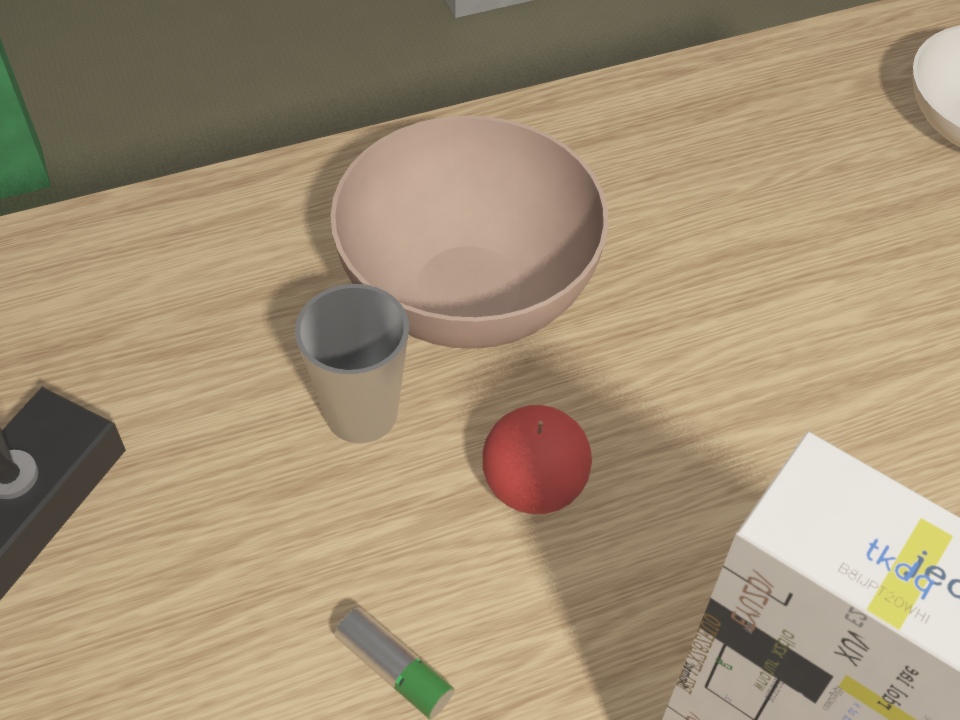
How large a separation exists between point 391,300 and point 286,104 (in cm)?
158.2

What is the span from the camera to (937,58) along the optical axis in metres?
0.936

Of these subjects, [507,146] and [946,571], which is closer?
[946,571]

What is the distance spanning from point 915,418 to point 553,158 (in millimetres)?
287

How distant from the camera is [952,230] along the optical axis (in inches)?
34.08

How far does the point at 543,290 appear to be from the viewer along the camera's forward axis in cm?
81.4

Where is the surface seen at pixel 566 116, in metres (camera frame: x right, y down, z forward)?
(0.066, -0.186, 0.928)

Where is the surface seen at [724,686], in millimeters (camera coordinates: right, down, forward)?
(98, 131, 490)

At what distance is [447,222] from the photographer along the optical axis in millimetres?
847

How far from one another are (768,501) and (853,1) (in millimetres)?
2218

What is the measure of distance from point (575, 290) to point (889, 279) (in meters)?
0.246

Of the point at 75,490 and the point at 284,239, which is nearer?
the point at 75,490

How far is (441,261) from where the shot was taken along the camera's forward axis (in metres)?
0.836

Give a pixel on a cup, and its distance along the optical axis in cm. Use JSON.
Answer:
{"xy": [353, 343], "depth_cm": 74.7}

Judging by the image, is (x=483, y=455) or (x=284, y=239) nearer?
(x=483, y=455)

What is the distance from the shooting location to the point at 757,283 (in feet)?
2.736

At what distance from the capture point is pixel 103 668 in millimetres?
666

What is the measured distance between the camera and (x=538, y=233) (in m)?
0.834
